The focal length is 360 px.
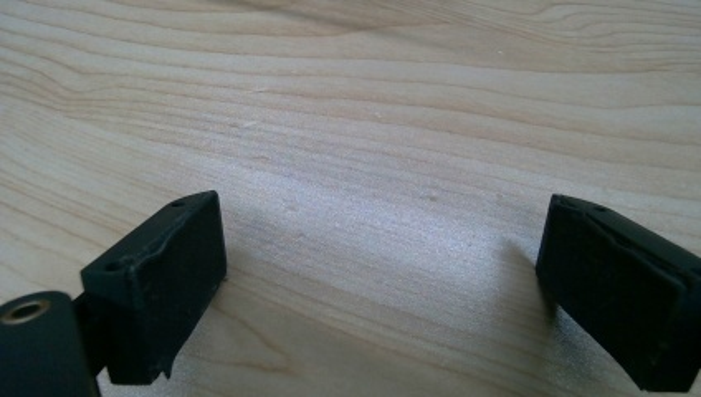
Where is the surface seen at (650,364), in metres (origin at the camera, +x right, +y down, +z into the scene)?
(0.051, 0.028, 0.060)

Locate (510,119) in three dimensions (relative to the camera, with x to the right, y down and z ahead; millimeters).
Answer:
(54, -26, 121)

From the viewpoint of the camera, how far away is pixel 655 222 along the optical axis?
105 millimetres

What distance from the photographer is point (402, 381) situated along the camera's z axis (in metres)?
0.086

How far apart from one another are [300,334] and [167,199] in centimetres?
5.7

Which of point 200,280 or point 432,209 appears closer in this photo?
point 200,280

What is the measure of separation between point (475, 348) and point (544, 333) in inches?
0.73

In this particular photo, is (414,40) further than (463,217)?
Yes

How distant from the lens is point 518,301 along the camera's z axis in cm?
9.5

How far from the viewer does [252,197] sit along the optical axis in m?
0.108

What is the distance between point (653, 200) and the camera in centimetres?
10.8

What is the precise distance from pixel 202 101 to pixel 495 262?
108mm

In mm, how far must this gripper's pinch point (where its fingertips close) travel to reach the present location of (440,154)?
29

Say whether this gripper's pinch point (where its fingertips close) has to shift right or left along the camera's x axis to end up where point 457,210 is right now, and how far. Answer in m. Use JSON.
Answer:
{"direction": "right", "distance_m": 0.023}

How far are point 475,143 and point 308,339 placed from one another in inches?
3.10

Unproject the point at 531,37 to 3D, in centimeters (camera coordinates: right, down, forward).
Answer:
(7.0, -6.2, 13.8)

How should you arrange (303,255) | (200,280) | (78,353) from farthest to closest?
(303,255), (200,280), (78,353)

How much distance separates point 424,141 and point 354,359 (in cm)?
6.9

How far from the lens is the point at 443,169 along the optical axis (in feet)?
0.369

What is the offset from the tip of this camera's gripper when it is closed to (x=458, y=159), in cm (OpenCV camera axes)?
(2.6, -1.9, 0.2)

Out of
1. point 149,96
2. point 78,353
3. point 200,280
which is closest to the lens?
point 78,353

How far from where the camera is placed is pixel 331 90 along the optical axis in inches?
4.98

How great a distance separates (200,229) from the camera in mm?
78

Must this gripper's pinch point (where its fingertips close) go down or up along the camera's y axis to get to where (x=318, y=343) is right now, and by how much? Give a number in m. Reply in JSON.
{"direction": "down", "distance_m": 0.030}

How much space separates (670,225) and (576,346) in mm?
49

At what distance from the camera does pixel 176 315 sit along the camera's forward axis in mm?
69
